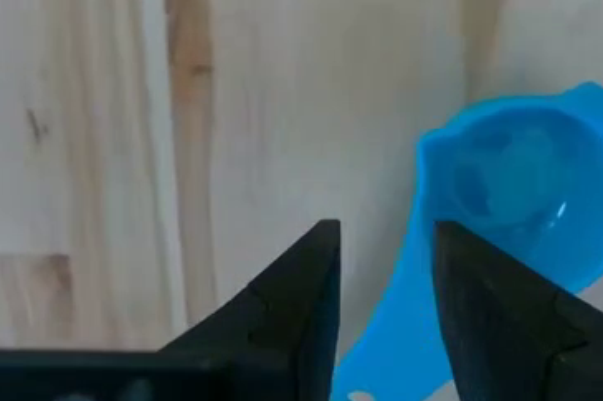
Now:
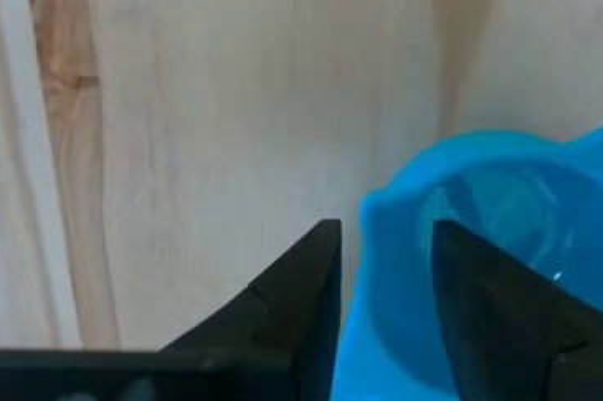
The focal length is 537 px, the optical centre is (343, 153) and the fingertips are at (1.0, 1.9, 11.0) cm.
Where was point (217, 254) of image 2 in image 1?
[296, 206]
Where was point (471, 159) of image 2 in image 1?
[493, 109]
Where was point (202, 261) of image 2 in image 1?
[284, 211]
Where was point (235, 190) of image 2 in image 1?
[311, 153]
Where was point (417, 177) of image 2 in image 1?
[457, 125]
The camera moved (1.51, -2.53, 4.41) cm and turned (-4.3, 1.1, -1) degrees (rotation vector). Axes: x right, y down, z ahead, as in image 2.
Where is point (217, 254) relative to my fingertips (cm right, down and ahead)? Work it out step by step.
Match in image 1: (296, 206)
Lens distortion: small
With the camera's turn undone = (296, 206) rotated by (4.3, -1.1, 1) degrees = (285, 165)
Shift in y = 165 - 254 = -89 px
Pixels from centre = 165 - 153 = 12 px
Depth = (focal length × move down - pixels from centre × move ahead) / shift = (537 × (-2.53) - 12 × 4.41) / (-89) = (-1358.61 - 52.92) / (-89) = -1411.53 / (-89) = 15.9 cm
Right of the camera = (x - centre x) × depth / focal length = (217 - 343) × 15.9 / 537 = -3.7 cm
Down from the camera = (y - centre y) × depth / focal length = (254 - 153) × 15.9 / 537 = 3.0 cm
From the fingertips = (right, down, depth) - fingertips = (-3.7, 3.0, 15.9) - (1.0, 1.9, 11.0) = (-4.7, 1.1, 4.9) cm
Would the fingertips close on that exact spot? no
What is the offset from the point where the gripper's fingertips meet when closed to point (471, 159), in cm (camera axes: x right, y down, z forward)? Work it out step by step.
Match in image 1: (493, 109)
Lens distortion: small
With the camera's turn undone = (493, 109) rotated by (4.3, -1.1, 1) degrees = (484, 71)
Shift in y = 71 - 159 = -88 px
Pixels from centre = 71 - 153 = -82 px
Depth = (focal length × move down - pixels from centre × move ahead) / shift = (537 × (-2.53) - (-82) × 4.41) / (-88) = (-1358.61 - (-361.62)) / (-88) = -996.99 / (-88) = 11.3 cm
Right of the camera = (x - centre x) × depth / focal length = (471 - 343) × 11.3 / 537 = 2.7 cm
Down from the camera = (y - centre y) × depth / focal length = (159 - 153) × 11.3 / 537 = 0.1 cm
From the fingertips = (right, down, depth) - fingertips = (2.7, 0.1, 11.3) - (1.0, 1.9, 11.0) = (1.7, -1.8, 0.3) cm
Would the fingertips close on that exact spot? maybe
